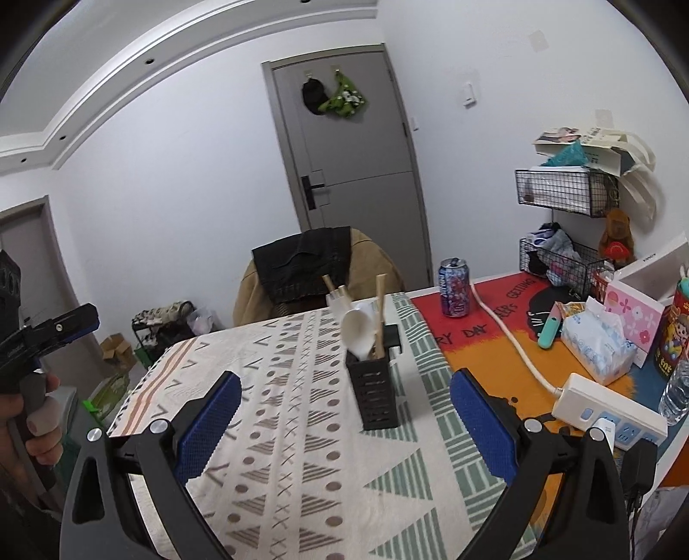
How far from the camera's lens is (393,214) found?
1790 millimetres

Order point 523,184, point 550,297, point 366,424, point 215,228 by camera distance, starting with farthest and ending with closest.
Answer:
point 215,228 > point 523,184 > point 550,297 > point 366,424

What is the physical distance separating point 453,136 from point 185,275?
2035 millimetres

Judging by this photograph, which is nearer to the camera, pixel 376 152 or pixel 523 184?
pixel 523 184

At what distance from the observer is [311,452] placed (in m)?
0.300

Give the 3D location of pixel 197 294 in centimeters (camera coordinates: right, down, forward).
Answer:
(-117.6, -1.2, 188.3)

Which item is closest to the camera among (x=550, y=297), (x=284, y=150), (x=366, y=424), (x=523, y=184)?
(x=366, y=424)

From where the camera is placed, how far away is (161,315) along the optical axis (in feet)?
5.612

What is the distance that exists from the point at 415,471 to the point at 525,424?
0.799 ft

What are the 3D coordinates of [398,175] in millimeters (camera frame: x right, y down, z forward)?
(373, -828, 1679)

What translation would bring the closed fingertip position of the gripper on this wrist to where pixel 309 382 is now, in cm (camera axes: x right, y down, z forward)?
(-6.0, 11.1, 30.0)

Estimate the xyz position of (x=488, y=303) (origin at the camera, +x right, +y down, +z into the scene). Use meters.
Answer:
(0.328, 0.017, 0.538)

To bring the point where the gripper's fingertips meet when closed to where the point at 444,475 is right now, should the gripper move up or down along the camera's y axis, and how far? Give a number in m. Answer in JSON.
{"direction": "down", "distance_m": 0.164}

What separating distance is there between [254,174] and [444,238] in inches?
52.18

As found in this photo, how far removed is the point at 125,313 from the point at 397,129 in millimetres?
2793

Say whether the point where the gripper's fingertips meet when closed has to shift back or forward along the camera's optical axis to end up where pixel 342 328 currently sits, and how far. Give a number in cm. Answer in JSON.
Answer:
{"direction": "forward", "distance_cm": 15.9}

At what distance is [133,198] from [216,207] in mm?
802

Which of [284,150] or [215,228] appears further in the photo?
[215,228]

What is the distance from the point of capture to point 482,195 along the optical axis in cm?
98.0

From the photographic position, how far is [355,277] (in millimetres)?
740

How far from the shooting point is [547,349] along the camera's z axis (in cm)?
35.6

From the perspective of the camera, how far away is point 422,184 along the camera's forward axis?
5.500 ft

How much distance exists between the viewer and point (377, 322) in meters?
0.288

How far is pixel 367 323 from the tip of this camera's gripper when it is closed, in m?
0.164

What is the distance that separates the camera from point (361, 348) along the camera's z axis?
293 mm

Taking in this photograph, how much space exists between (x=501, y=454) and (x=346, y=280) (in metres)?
0.692
